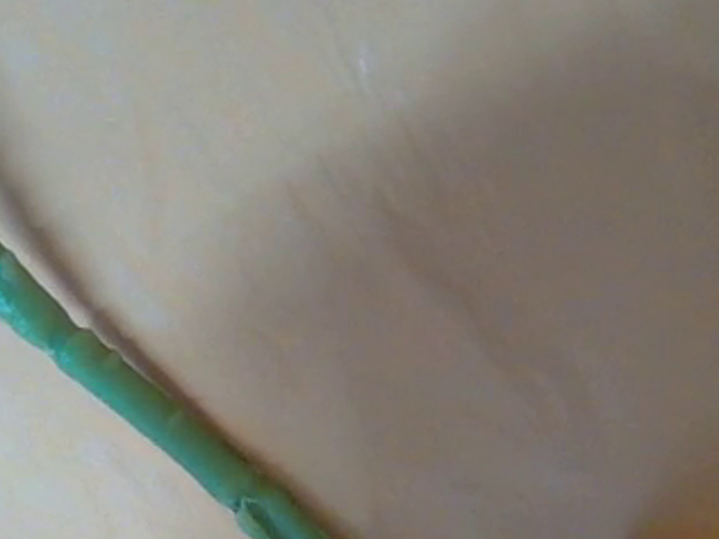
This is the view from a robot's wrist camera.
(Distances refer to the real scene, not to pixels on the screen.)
Pixel [706, 294] and pixel [44, 419] are 0.083 metres apart.
The 3D distance between pixel [383, 39] and pixel [629, 249] comes to 0.028 metres.
The extra depth of pixel [44, 419] over pixel [588, 87] is 0.047 metres.
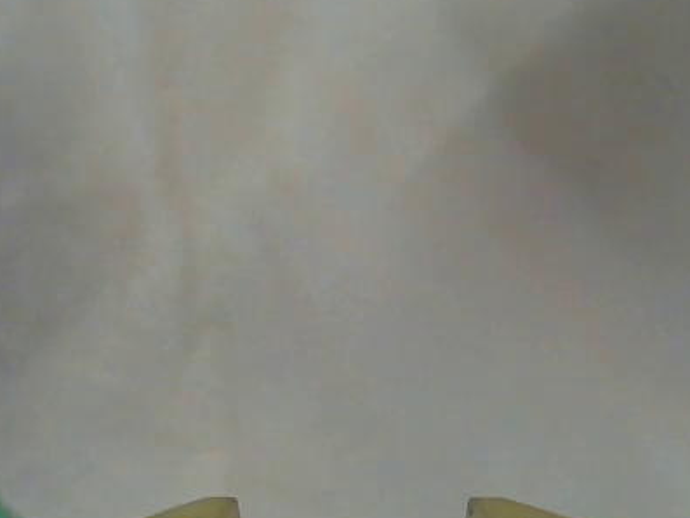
Pixel [101, 339] and pixel [155, 205] are 0.063 metres apart.
The 3D distance between pixel [433, 277] and pixel [2, 341] comes to 0.190 metres.
The extra depth of pixel [101, 339] over pixel [602, 179] is 0.093 metres.
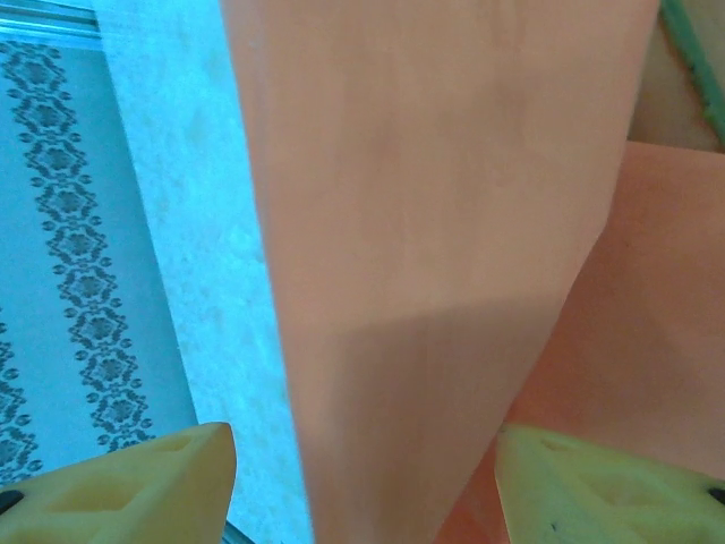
Pixel [680, 100] and pixel [216, 268] are 0.379 metres apart.
The 3D distance between pixel [102, 481] and pixel [617, 146] comes to 0.159 metres.
The extra depth of pixel [231, 324] over pixel [671, 117] is 0.297 metres.
